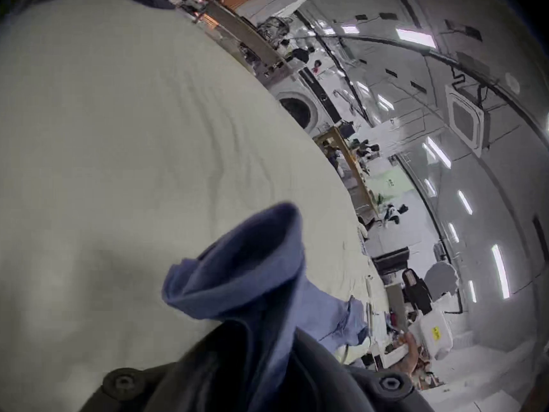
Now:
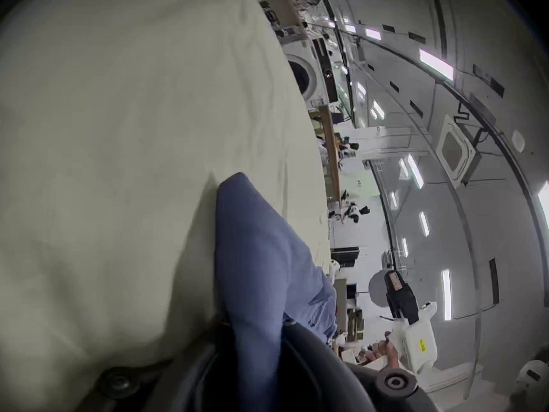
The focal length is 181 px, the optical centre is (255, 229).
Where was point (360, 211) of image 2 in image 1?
[398, 211]
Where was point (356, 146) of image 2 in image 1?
[376, 148]
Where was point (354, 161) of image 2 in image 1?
[380, 162]
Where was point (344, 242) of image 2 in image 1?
[392, 246]
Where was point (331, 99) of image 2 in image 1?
[335, 120]
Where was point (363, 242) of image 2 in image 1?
[412, 241]
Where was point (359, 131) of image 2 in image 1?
[376, 130]
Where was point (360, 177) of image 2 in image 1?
[390, 176]
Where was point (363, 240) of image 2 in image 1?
[411, 238]
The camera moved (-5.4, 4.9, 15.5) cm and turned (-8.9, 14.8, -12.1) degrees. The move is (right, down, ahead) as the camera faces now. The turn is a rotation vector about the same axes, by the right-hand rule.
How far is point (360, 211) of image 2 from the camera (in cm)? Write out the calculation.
Match in image 1: (398, 211)
Lens distortion: too large to triangulate
Depth by eye ~ 392.6 cm
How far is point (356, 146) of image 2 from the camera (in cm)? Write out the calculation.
Match in image 1: (376, 148)
Lens distortion: too large to triangulate
Depth by eye ~ 381.7 cm
